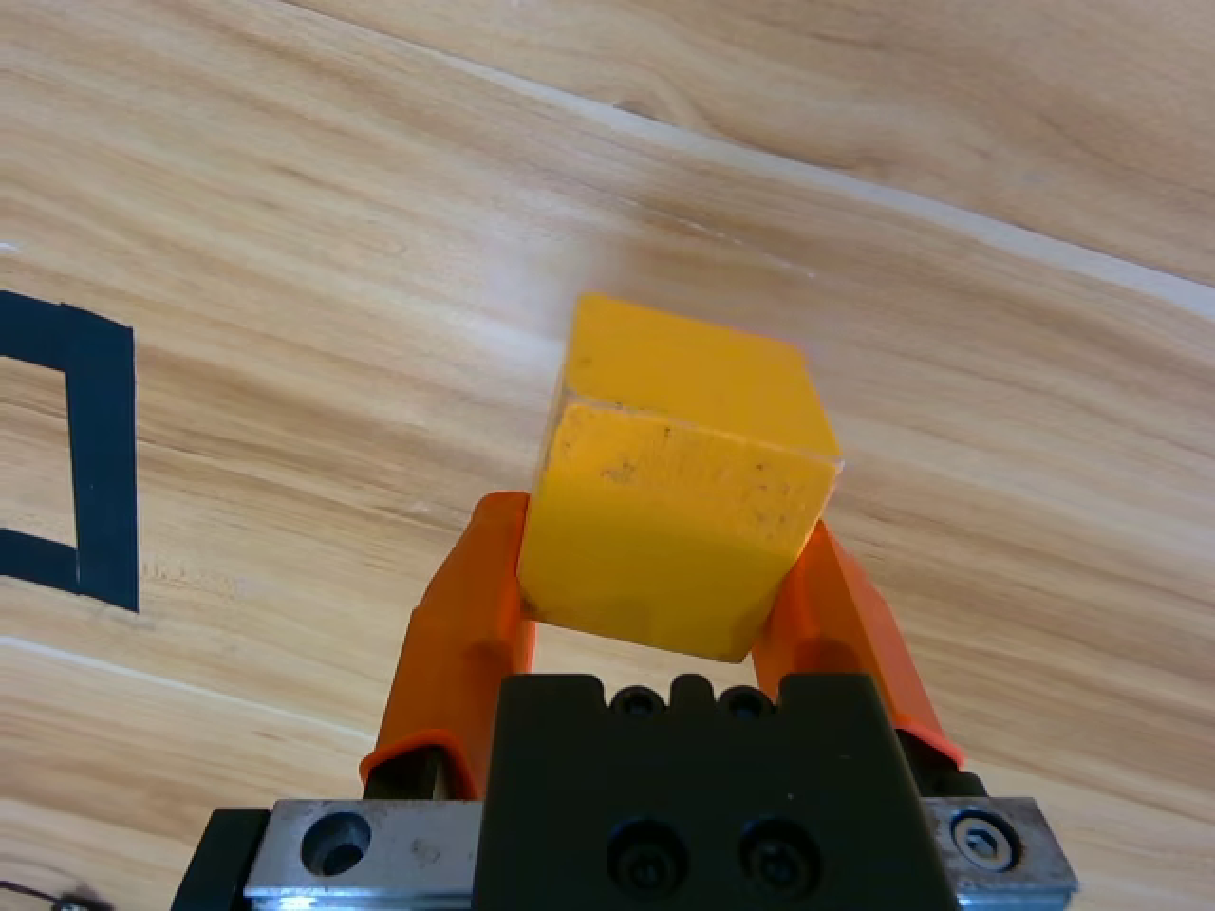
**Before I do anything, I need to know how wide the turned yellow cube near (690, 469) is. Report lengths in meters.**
0.041 m

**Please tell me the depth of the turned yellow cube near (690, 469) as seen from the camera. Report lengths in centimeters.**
10.7 cm

